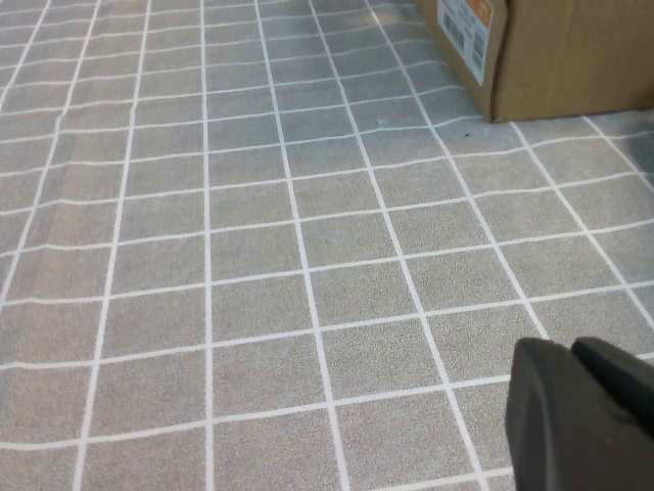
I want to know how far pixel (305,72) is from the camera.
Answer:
~46.7 centimeters.
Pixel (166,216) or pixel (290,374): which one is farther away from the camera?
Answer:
Pixel (166,216).
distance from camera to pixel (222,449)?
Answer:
~24.0 centimeters.
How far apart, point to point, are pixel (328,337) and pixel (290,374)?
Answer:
~2.6 centimeters.
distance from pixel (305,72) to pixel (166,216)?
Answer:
~18.3 centimeters.
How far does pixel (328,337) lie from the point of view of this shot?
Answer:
~27.7 centimeters.
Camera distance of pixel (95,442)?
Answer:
~24.5 centimeters.
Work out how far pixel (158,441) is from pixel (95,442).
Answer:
~2.5 centimeters.
